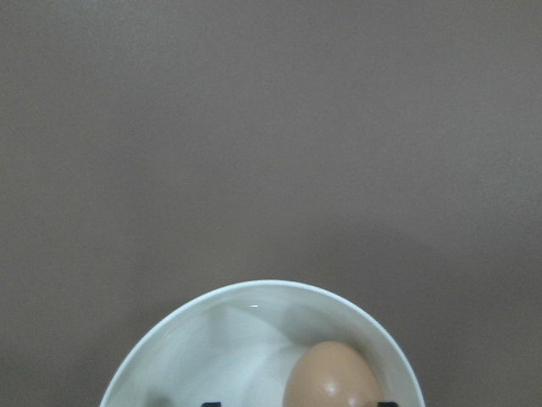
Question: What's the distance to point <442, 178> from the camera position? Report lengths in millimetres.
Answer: 208 mm

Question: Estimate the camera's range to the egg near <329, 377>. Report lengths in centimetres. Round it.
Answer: 15 cm

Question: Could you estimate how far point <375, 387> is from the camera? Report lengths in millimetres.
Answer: 158 mm

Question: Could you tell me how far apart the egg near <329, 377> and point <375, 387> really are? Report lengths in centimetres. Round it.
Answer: 2 cm

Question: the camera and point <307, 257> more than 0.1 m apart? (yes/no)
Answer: yes

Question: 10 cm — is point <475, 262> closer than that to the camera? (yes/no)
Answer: no

